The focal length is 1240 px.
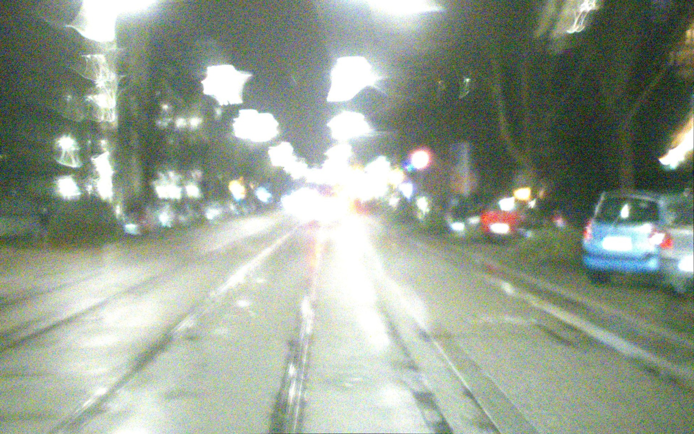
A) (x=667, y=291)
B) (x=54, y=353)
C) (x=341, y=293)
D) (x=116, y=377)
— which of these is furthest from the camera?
(x=341, y=293)

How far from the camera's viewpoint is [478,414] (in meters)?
8.80

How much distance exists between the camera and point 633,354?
1190 centimetres

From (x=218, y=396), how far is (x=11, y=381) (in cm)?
198

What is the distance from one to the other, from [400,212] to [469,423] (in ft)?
154

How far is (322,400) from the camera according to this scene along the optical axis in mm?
9273

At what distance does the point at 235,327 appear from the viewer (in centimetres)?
1449

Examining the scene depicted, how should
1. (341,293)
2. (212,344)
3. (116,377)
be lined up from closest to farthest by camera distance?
(116,377) < (212,344) < (341,293)

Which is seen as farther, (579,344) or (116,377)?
(579,344)

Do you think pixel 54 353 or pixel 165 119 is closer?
pixel 54 353

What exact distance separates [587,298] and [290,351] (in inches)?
296

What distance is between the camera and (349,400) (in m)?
9.27

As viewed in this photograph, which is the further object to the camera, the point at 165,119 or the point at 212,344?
the point at 165,119

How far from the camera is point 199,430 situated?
27.0 ft

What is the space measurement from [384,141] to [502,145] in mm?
5295

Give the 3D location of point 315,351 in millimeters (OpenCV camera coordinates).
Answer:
(-280, 1338, 12044)

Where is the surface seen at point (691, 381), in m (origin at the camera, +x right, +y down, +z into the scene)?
(2.83, 1.36, 10.09)

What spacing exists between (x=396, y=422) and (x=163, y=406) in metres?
1.94

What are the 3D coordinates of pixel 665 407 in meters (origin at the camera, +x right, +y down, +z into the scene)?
(2.35, 1.42, 9.09)

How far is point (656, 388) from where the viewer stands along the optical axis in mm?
9837

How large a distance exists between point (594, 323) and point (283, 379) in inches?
228

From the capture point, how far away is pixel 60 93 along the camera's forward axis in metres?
52.2

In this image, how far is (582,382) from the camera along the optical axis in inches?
404
